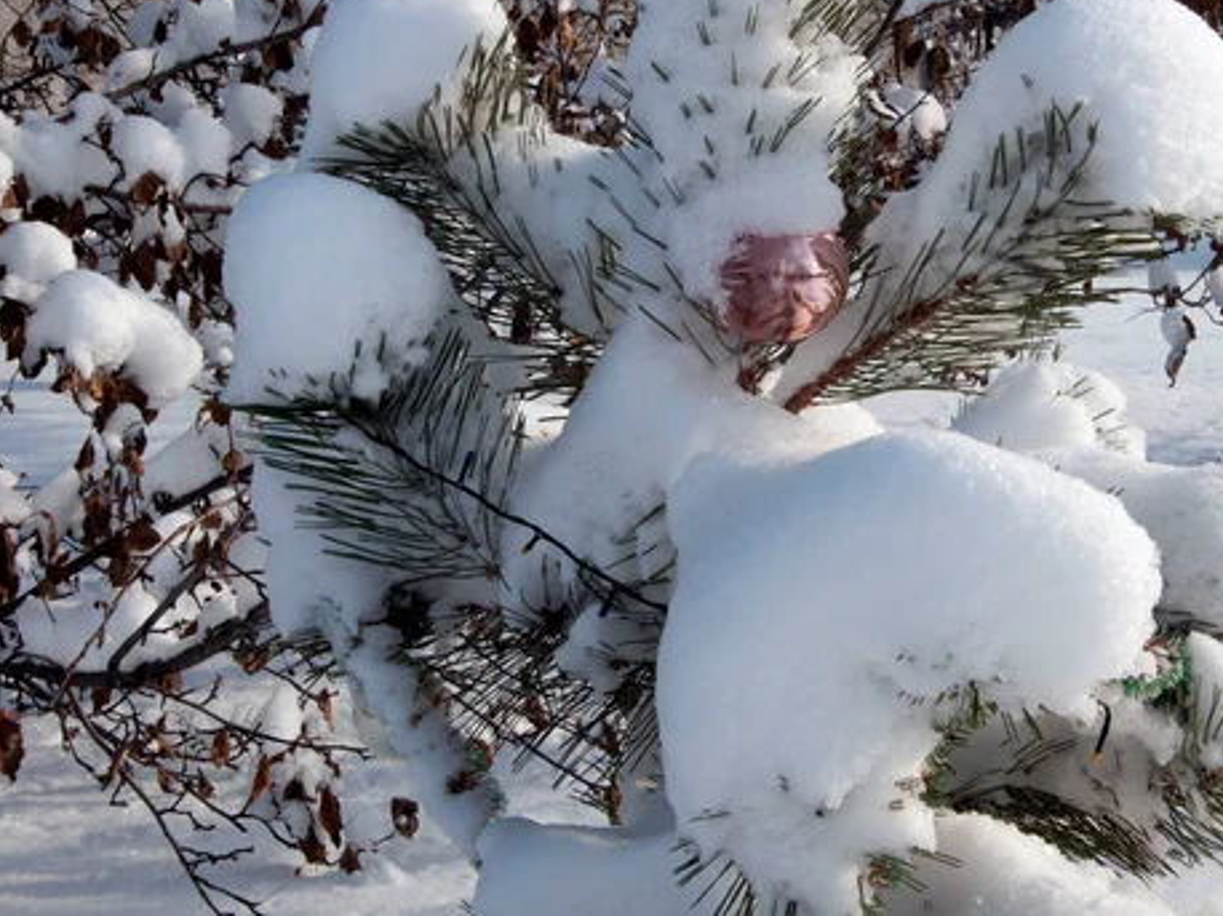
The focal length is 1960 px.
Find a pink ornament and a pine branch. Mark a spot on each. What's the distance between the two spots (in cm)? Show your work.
Pink ornament: at (783, 287), depth ≈ 102.2 cm
Pine branch: at (986, 276), depth ≈ 105.5 cm
Gap across the image ≈ 10.9 cm
Depth gap = 105.5 − 102.2 = 3.3 cm
Straight-line distance = √(gap across the image² + depth gap²) = √(10.9² + 3.3²) = 11.4 cm
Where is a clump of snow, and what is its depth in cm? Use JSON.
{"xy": [1130, 113], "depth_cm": 98.4}
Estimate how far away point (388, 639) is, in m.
1.199
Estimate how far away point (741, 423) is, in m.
1.080
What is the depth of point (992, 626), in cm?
86.4
